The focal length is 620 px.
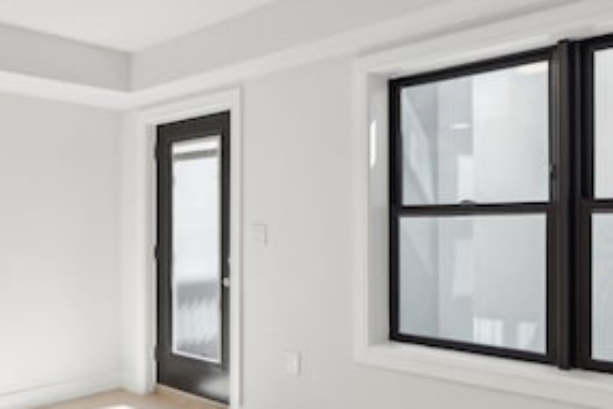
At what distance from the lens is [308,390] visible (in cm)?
369

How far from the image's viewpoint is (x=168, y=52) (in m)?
4.25

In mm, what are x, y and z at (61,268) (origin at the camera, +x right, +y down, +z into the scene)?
(-1901, 487, 4523)

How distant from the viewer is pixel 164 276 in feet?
15.9

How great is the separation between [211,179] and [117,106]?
3.48 ft

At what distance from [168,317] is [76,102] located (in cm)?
183

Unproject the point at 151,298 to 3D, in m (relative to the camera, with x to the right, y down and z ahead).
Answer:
(-1.27, 0.76, 4.83)

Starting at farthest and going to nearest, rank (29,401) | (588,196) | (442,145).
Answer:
(29,401), (442,145), (588,196)

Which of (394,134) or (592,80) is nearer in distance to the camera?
(592,80)

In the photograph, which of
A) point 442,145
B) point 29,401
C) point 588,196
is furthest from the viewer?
point 29,401

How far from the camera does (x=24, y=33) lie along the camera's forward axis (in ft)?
12.8

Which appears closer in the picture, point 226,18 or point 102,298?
point 226,18

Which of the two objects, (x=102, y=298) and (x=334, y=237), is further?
(x=102, y=298)

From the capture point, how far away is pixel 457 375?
3.10 meters

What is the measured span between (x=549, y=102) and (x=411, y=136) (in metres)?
0.77

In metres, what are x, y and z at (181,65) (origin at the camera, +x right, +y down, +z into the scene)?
(-0.86, -0.93, 4.15)

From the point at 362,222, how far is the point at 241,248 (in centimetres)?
97

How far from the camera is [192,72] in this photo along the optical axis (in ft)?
13.4

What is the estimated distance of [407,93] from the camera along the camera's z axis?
12.0ft

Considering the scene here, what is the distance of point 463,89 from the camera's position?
3.47 metres

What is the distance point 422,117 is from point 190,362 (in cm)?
246

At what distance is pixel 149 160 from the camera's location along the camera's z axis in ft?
15.9

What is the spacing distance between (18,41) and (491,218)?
3.06 m
